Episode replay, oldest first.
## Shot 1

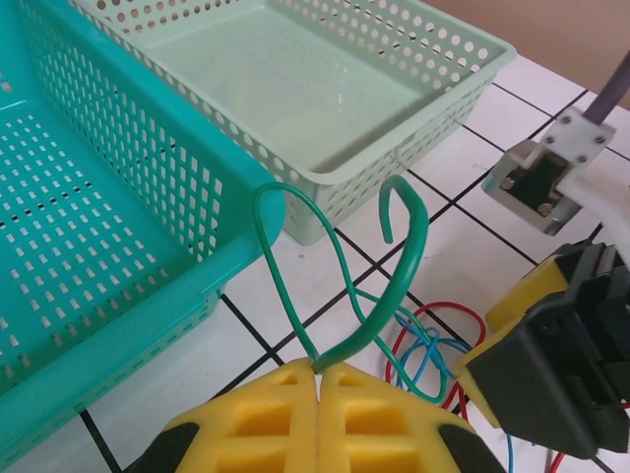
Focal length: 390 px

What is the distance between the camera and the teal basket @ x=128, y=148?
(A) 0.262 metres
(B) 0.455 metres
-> (A)
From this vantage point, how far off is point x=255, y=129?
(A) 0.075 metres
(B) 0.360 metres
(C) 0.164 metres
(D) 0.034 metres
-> (B)
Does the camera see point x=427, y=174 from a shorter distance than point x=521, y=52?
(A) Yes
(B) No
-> (A)
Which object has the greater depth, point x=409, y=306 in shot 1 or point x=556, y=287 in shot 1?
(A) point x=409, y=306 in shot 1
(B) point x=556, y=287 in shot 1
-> (A)
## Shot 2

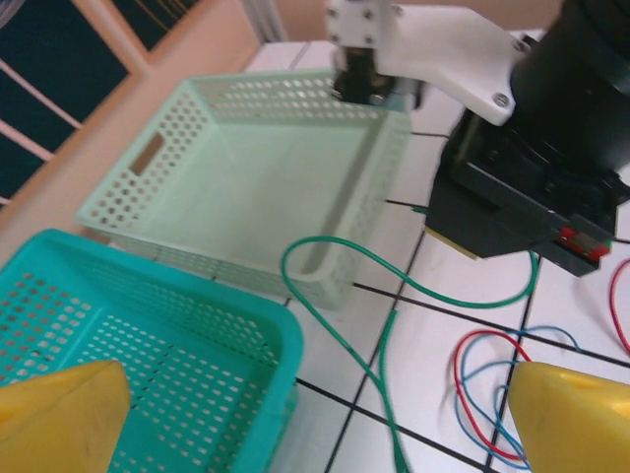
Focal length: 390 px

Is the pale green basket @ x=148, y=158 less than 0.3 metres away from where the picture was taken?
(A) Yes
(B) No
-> (B)
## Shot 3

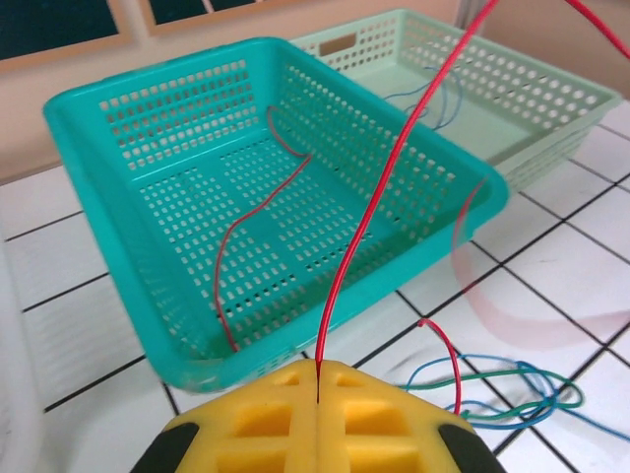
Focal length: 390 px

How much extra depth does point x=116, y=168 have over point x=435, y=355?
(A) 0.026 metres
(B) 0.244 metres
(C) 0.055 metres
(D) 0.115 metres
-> (D)
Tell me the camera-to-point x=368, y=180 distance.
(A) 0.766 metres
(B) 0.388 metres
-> (B)
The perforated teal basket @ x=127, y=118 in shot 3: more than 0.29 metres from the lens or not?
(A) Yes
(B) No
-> (A)
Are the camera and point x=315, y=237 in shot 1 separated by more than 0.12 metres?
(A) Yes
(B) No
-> (A)
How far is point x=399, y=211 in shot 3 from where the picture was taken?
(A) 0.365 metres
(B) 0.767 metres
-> (A)
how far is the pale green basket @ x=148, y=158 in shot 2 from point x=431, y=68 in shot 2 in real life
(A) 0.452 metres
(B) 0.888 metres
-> (A)
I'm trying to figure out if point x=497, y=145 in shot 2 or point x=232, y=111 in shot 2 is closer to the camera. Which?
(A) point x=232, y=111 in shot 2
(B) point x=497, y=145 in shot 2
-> (B)
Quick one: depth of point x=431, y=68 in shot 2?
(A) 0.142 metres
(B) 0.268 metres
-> (A)
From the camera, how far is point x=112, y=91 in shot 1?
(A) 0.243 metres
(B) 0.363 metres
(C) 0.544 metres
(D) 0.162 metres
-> (A)
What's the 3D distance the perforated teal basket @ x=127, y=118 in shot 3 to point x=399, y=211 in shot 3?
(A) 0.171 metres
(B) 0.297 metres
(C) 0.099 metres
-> (B)
